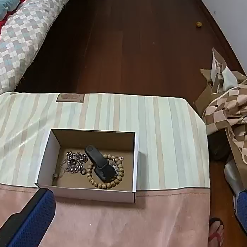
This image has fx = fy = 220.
Query: Find the depth of pixel [121, 14]. Answer in a sentence.
Result: Pixel [121, 14] sits about 69.3 inches away.
Query: depth check: pixel [213, 245] vs pixel [3, 202], which is farther
Answer in a sentence.
Result: That's pixel [213, 245].
Query: Given the box located at [90, 194] and pixel [245, 126], return the one farther from the camera. Answer in a sentence.
Result: I'd go with pixel [245, 126].
Query: Seen from the camera, which is farther off, pixel [100, 23] or pixel [81, 186]? Answer in a sentence.
Result: My answer is pixel [100, 23].
Query: Say the depth of pixel [87, 184]. Tell me briefly.
Result: 17.0 inches.
Query: Please compute the straight-line distance between the box located at [90, 194] and pixel [3, 202]. Answer in a sentence.
Result: They're about 8.4 inches apart.
